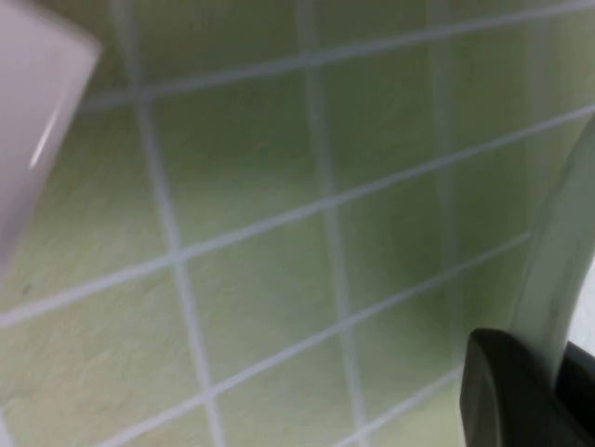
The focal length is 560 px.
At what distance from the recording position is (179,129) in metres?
0.145

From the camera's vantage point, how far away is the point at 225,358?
0.162 metres

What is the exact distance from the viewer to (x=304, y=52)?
16.2cm

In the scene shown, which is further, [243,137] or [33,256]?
[243,137]

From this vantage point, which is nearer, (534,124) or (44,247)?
(44,247)

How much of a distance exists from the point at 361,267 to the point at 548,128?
0.108 meters

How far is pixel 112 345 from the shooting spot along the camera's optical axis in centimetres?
14.3

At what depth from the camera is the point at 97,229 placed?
0.137 metres

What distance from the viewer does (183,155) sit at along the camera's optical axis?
14.7 cm

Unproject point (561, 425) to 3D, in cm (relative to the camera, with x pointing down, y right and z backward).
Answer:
(2.6, 3.7, -7.7)

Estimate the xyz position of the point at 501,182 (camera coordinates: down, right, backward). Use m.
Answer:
(-0.019, 0.081, -0.220)

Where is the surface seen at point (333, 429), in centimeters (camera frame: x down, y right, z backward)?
(6.7, 1.3, -18.9)

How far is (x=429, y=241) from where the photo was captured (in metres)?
0.203

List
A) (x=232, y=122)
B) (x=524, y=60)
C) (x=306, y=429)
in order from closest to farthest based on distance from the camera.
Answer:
(x=232, y=122) < (x=306, y=429) < (x=524, y=60)

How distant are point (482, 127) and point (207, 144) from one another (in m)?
0.112

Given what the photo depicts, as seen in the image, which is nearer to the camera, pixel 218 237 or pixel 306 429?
pixel 218 237

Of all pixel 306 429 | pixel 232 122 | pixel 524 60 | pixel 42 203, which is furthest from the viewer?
pixel 524 60

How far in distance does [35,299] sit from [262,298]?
6.2 cm

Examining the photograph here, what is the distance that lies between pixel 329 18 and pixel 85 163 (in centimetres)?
8.2

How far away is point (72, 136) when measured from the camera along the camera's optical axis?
13.1 cm

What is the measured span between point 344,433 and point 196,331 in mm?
71

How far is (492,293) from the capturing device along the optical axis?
0.227 metres

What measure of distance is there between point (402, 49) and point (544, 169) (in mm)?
93
